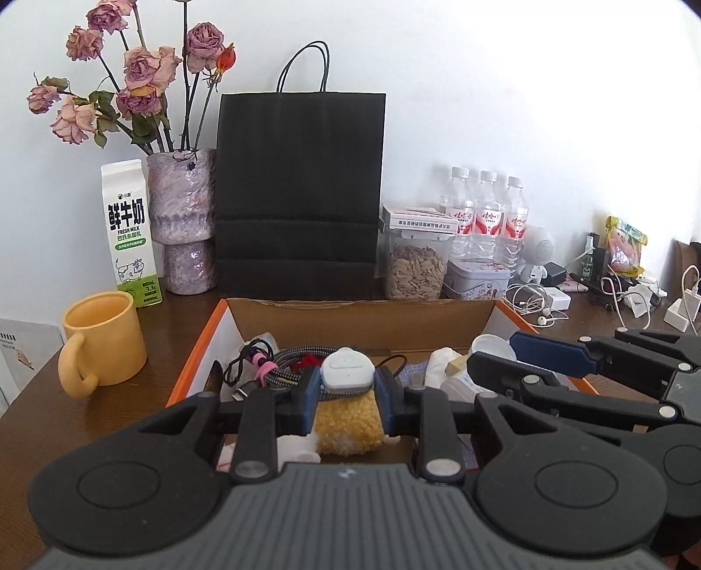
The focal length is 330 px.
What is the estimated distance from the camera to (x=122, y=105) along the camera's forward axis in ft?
1.000

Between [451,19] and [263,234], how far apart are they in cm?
55.4

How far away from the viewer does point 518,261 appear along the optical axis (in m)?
0.619

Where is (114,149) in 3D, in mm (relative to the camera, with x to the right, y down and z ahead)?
(-467, -286, 482)

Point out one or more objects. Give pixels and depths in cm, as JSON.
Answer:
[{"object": "black paper bag", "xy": [300, 193], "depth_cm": 46.3}, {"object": "open cardboard box", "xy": [364, 314], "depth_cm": 36.1}, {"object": "milk carton", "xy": [129, 233], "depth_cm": 40.5}, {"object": "dark brown wooden bench", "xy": [110, 404], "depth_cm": 25.7}, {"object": "yellow sponge", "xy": [348, 428], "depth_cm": 21.7}, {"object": "yellow mug", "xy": [105, 347], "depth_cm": 26.6}]

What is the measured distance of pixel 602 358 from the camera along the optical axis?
4.88 inches

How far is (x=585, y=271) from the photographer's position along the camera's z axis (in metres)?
0.636

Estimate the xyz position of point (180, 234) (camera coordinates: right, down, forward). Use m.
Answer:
(-0.259, -0.090, 0.453)

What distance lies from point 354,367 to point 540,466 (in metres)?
0.105

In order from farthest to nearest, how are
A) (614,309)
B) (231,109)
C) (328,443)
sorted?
(614,309), (231,109), (328,443)

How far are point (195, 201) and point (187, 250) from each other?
8.2cm

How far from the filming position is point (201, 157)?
0.431 m

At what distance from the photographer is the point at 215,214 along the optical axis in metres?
0.463

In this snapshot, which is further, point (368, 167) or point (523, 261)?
point (523, 261)

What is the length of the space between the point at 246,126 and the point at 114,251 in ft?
0.895

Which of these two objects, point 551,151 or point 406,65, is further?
point 551,151

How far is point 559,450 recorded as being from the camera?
0.185 ft

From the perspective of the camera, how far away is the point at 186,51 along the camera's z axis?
30.0 cm
